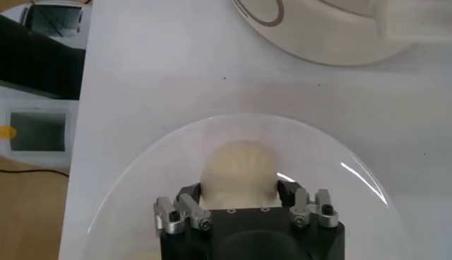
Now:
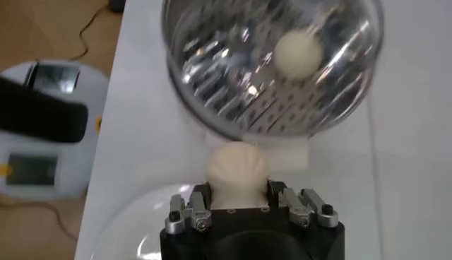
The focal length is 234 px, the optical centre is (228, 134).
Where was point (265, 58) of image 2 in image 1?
out of view
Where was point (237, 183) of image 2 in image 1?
moved
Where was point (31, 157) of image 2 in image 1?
[35, 116]
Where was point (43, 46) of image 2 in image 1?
out of view
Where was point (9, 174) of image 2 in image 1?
[13, 136]
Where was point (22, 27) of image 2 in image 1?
out of view
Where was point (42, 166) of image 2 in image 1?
[49, 127]
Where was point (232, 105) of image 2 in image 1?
out of view
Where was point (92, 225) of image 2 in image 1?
[89, 189]
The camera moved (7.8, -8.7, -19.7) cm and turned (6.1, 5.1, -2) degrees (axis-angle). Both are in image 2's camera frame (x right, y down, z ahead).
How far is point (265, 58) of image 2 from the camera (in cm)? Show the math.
Same point in image 1: out of view, so can't triangulate
Depth by eye: about 37.8 cm
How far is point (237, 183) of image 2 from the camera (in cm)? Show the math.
Same point in image 1: it moved, so can't triangulate
Depth by eye: about 22.5 cm
